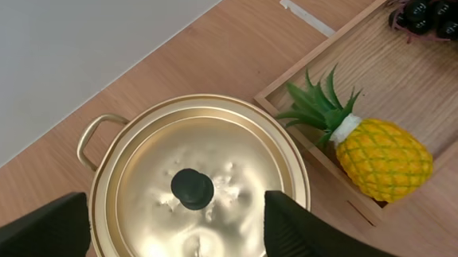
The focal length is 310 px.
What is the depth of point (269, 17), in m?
0.386
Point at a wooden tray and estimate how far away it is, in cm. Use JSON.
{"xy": [407, 81], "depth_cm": 31.3}
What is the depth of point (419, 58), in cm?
32.0
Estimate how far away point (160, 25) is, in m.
0.375
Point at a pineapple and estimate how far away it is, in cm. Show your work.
Position in the image: (384, 161)
Edges: (303, 90), (414, 189)
Size in pixels = sqrt((414 - 303)^2 + (189 - 90)^2) = 149 px
Physical size ≈ 11.2 cm
Distance from the camera = focal length * physical size / size in pixels = 310 * 11.2 / 149 = 23.3 cm
